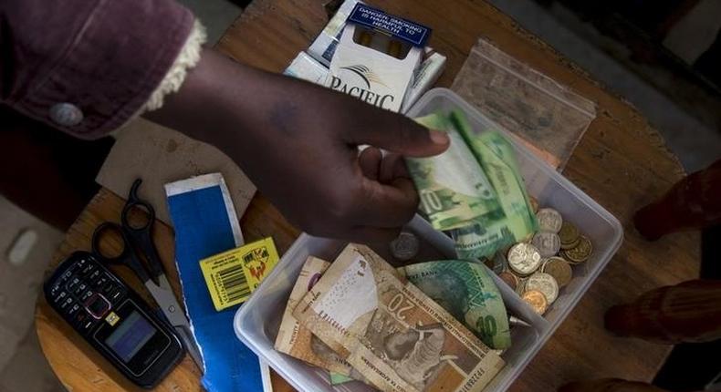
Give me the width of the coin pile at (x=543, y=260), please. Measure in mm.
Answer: Approximately 64 mm
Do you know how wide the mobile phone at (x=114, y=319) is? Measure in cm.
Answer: Approximately 4.8 cm
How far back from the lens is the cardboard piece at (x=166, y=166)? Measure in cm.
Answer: Approximately 81.7 cm
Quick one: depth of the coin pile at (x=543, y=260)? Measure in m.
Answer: Approximately 0.817 m
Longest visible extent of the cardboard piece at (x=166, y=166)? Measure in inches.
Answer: Approximately 4.2 in
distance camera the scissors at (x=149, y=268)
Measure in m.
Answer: Approximately 0.805 m
